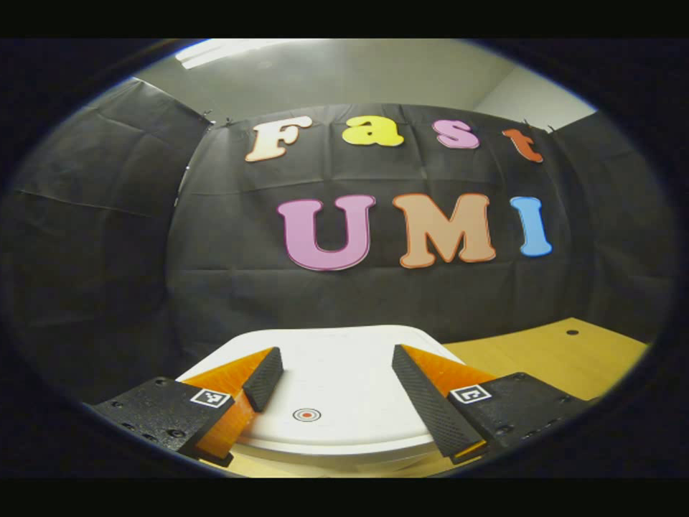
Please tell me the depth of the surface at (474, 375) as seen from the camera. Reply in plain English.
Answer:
Roughly 9.3 cm from the viewpoint.
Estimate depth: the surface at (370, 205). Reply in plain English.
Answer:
About 70.5 cm from the camera.
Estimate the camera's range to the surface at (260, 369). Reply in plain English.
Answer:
The surface at (260, 369) sits about 11.5 cm away.
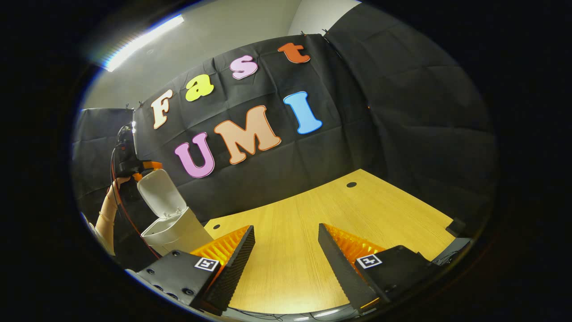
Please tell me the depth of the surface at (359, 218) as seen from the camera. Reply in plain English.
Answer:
Roughly 48.3 cm from the viewpoint.
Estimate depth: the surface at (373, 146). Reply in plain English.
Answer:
About 85.6 cm from the camera.
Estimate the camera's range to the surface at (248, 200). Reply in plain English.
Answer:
The surface at (248, 200) sits about 99.4 cm away.
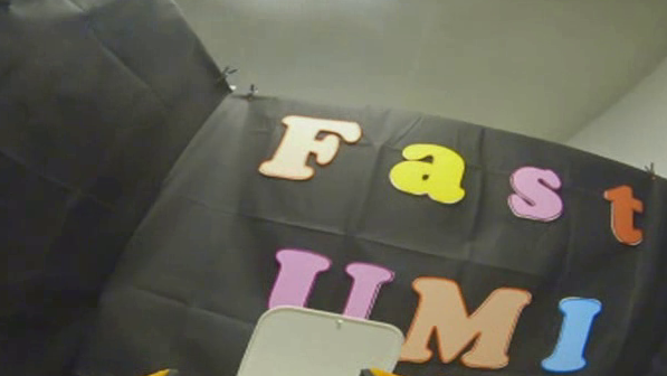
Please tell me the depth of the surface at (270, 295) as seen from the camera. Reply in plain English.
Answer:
Roughly 86.4 cm from the viewpoint.
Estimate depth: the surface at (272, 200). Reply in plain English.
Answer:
About 100.0 cm from the camera.
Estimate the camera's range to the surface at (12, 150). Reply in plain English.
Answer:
The surface at (12, 150) sits about 45.2 cm away.
